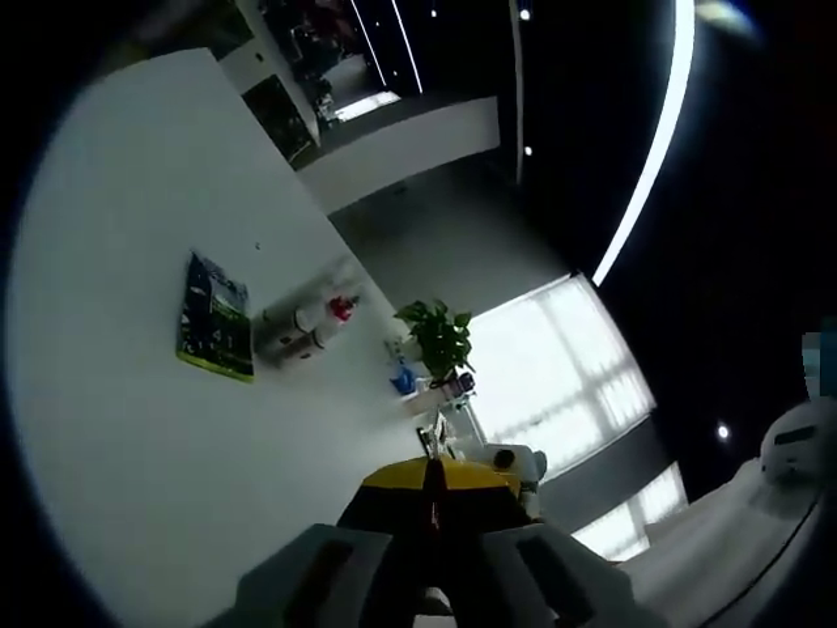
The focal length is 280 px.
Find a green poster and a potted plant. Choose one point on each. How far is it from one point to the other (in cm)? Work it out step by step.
Green poster: pixel (215, 319), depth: about 25.2 cm
Potted plant: pixel (437, 338), depth: about 113.9 cm
Difference across the image: about 28.4 cm
Depth difference = 113.9 - 25.2 = 88.7 cm
Total distance = sqrt(difference across the image^2 + depth difference^2) = sqrt(28.4^2 + 88.7^2) = 93.1 cm
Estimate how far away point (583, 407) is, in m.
2.242
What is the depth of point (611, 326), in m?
2.429
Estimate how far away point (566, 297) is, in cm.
261.5
